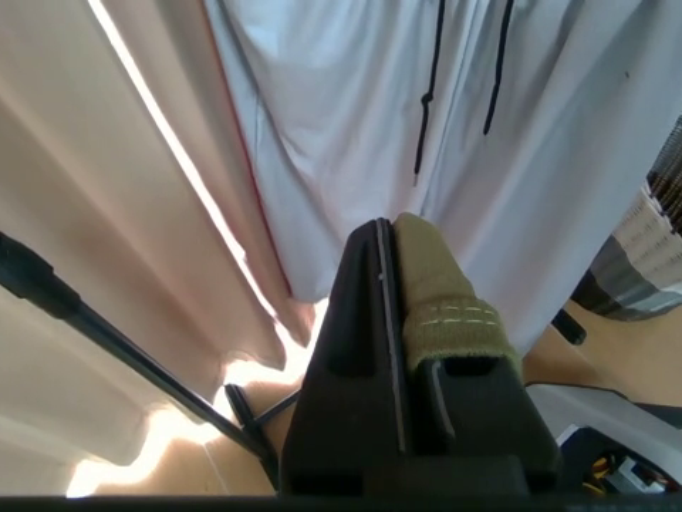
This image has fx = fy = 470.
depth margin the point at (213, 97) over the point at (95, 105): 8 cm
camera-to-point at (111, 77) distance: 41 cm
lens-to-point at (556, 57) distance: 34 cm
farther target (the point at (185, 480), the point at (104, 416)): the point at (185, 480)
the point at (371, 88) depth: 44 cm
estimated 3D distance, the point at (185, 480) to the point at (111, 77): 93 cm
